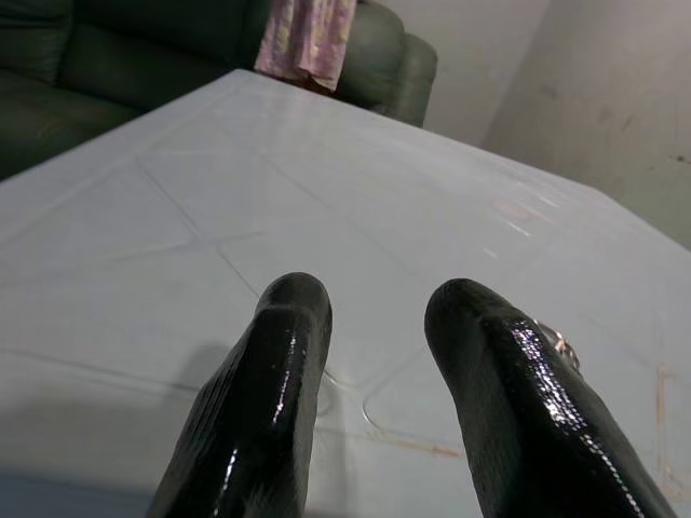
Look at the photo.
> For the spot at (x=39, y=413) and the spot at (x=344, y=378), whose distance to the camera is larger? Reply in plain English.
I think the spot at (x=344, y=378).
> For the spot at (x=129, y=369) and the spot at (x=15, y=229), whose distance to the camera is larger? Reply in plain English.
I think the spot at (x=15, y=229).
> For the spot at (x=505, y=174) and the spot at (x=184, y=390), whose distance to the camera is larger? Reply in plain English.
I think the spot at (x=505, y=174).
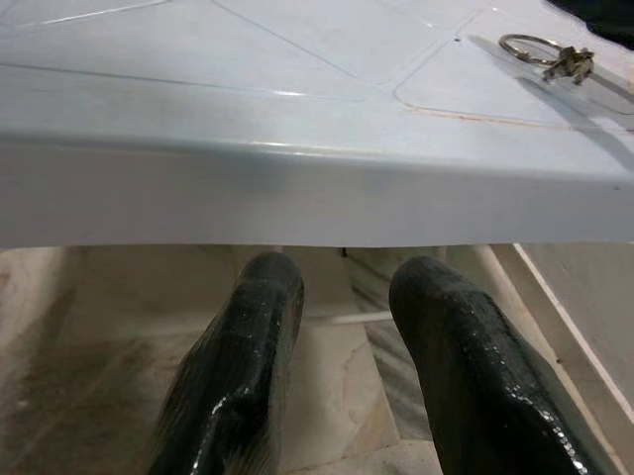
> For the spot at (x=295, y=70) and the spot at (x=575, y=105), whose distance to the camera is larger? Reply in plain English.
I think the spot at (x=575, y=105).
> For the spot at (x=606, y=383) and the spot at (x=27, y=21), whose distance to the camera is larger? Reply in plain English.
I think the spot at (x=606, y=383).
> For the spot at (x=240, y=22) and the spot at (x=404, y=104), whose distance to the camera is larger? Reply in plain English.
I think the spot at (x=240, y=22).
